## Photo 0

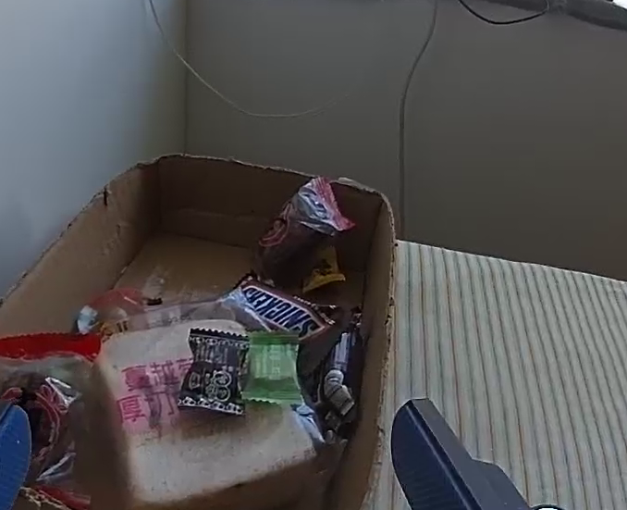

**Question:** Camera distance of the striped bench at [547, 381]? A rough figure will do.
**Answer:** Depth: 331 mm.

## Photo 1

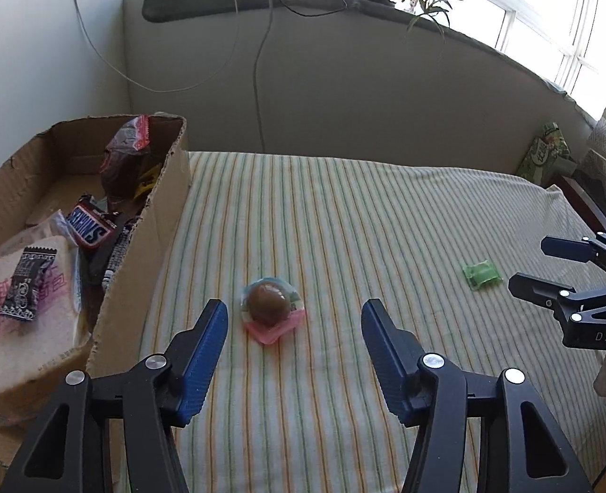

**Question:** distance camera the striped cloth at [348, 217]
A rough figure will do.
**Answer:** Somewhere near 245 mm.

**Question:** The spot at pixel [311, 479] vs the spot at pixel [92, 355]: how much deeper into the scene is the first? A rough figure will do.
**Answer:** My estimate is 31 mm.

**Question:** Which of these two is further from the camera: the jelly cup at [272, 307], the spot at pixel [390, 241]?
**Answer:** The spot at pixel [390, 241].

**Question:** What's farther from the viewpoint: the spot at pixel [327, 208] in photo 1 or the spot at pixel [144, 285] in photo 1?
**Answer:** The farther one is the spot at pixel [327, 208] in photo 1.

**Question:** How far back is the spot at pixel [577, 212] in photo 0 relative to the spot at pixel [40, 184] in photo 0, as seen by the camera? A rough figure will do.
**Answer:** By about 388 mm.

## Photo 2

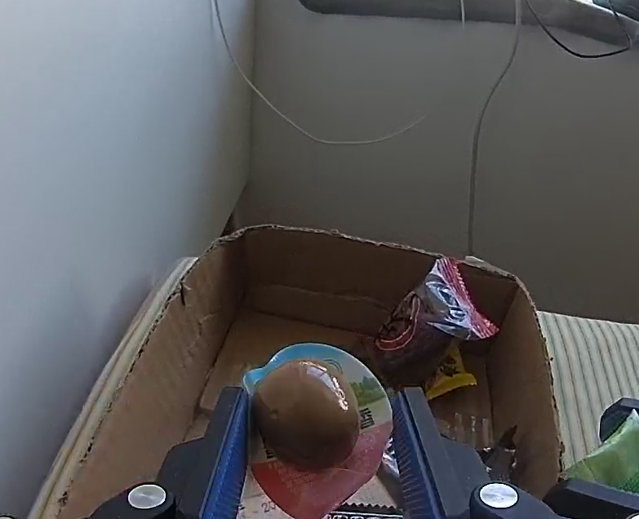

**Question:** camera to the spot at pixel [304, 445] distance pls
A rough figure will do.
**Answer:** That's 107 mm.

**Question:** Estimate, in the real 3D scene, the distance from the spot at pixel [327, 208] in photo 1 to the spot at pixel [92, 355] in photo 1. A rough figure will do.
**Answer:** About 208 mm, straight-line.

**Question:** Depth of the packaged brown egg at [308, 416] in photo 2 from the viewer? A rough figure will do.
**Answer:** Around 108 mm.

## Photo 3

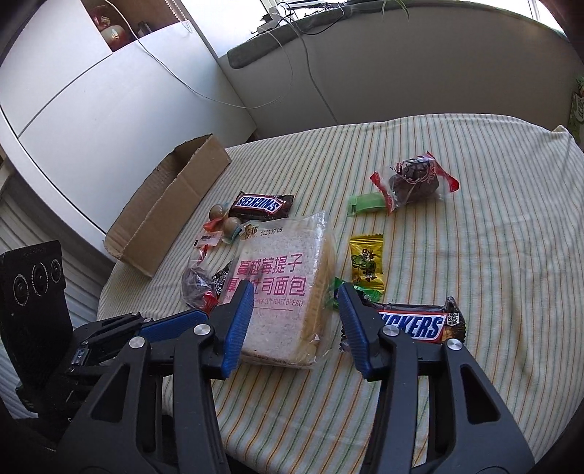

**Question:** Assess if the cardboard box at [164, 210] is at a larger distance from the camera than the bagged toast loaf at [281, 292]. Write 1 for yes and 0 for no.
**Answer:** 1

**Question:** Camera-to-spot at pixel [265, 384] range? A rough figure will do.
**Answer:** 140 mm.

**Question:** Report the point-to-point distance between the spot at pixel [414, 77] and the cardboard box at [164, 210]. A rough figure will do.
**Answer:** They're about 638 mm apart.

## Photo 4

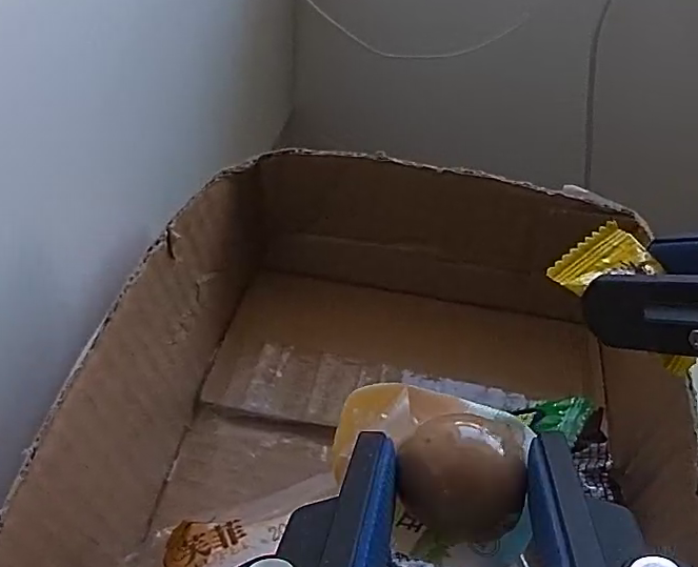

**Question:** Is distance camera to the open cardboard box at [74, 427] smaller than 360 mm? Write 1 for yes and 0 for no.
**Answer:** 1

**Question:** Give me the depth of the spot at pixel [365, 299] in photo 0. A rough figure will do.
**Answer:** About 347 mm from the camera.

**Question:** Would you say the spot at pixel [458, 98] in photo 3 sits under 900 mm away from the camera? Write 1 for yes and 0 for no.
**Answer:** 1

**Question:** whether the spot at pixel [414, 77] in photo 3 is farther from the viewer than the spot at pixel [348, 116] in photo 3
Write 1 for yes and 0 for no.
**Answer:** 0

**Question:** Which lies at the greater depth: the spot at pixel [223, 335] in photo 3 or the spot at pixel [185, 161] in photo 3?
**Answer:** The farther one is the spot at pixel [185, 161] in photo 3.

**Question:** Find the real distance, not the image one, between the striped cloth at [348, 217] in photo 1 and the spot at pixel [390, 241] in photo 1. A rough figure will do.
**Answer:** About 41 mm apart.

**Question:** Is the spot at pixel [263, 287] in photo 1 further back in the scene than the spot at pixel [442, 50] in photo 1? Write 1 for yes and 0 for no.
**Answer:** 0

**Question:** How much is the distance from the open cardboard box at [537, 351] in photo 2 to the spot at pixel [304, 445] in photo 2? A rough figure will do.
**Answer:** Approximately 153 mm.

